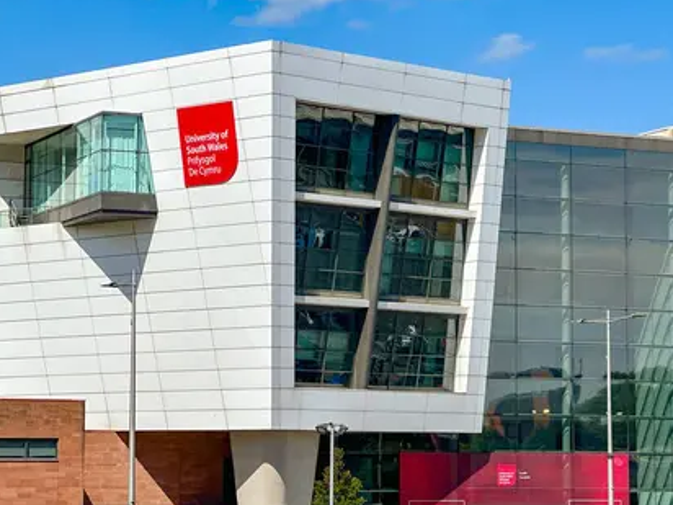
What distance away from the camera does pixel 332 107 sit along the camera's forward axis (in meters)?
66.0

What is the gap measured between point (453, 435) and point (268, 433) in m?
11.6

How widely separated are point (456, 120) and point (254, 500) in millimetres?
18274

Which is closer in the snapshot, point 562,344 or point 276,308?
point 276,308

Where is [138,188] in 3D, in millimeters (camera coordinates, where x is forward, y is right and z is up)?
(66730, -8210, 2635)

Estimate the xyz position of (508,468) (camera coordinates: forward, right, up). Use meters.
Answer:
(74.89, 8.00, -10.01)

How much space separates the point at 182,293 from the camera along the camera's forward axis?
2601 inches

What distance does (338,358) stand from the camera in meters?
67.7

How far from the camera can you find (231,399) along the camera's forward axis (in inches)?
2583

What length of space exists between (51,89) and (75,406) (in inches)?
569

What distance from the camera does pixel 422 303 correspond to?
6976cm

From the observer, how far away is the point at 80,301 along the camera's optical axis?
69043 mm

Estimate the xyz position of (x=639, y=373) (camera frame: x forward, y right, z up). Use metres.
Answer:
(77.60, 14.56, -5.81)

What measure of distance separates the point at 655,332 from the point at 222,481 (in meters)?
22.2

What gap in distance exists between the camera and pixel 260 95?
6392 cm

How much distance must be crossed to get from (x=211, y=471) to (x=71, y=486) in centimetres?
1094

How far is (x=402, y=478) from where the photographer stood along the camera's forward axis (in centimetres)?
7355

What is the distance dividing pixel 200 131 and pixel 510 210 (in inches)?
698

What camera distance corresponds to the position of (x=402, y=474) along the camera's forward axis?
241ft
